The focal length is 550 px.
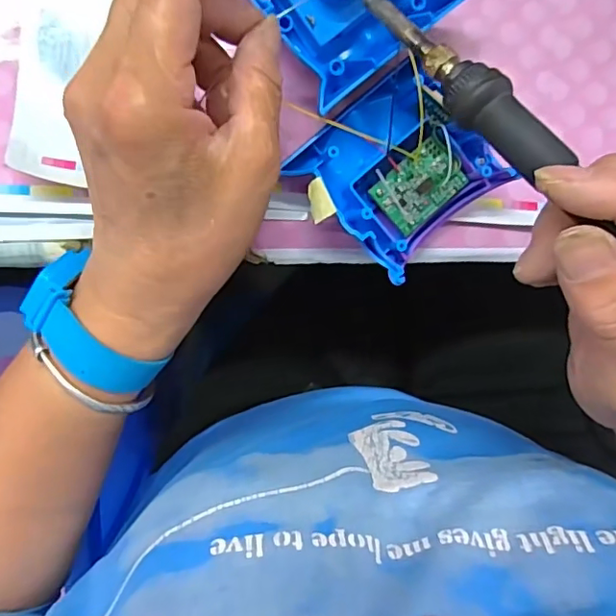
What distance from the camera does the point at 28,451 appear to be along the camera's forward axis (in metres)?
0.24

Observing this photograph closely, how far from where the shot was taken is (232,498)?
245mm

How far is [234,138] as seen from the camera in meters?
0.20

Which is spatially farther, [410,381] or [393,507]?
[410,381]

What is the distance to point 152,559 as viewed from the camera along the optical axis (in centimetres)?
22.3

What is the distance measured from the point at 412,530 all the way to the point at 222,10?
0.23m

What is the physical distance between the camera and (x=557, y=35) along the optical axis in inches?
11.32

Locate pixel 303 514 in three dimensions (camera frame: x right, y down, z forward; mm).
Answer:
(-2, 86, 237)

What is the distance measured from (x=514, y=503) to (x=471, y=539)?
3.1 centimetres

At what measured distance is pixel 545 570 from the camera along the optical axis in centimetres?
22.5

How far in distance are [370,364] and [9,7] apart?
0.33 metres

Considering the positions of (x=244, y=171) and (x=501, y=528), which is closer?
(x=244, y=171)

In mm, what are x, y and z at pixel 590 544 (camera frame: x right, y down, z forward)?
(113, 94, 230)

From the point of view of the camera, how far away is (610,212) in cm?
16.4

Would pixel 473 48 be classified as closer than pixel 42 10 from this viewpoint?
No

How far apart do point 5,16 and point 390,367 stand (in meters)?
0.34

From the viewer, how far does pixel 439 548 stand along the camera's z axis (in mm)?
231

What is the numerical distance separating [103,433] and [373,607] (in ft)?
0.46

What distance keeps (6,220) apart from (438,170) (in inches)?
8.45

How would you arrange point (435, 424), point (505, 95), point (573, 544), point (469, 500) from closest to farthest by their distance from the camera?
point (505, 95), point (573, 544), point (469, 500), point (435, 424)

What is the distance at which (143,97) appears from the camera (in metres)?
0.17

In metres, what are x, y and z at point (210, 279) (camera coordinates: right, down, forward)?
(-0.038, -0.012, 0.214)

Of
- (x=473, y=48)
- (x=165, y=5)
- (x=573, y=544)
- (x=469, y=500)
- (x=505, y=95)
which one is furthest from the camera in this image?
(x=473, y=48)
